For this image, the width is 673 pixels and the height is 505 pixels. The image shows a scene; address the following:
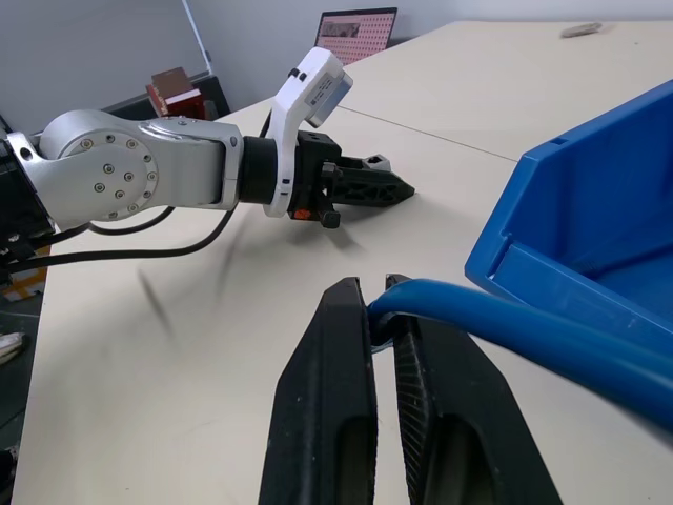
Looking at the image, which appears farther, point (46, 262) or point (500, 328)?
point (46, 262)

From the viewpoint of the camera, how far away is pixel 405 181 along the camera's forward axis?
0.358 metres

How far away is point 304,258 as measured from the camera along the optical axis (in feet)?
0.997

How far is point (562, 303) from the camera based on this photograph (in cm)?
16.2

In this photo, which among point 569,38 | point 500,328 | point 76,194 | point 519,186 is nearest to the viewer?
point 500,328

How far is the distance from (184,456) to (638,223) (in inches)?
10.80

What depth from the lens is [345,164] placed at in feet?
1.059

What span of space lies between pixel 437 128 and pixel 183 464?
377 millimetres

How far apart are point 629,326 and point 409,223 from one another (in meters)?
0.179

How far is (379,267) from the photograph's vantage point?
0.277m

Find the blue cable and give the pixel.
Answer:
[504, 321]

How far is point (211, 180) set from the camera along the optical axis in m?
0.287

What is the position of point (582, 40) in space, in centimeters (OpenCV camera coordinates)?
(32.5, -28.1, 53.9)

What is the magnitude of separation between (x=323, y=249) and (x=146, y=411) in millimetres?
153

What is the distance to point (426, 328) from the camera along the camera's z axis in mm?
71

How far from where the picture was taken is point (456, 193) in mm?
326

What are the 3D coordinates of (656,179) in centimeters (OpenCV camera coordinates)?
(17.5, -4.1, 22.3)
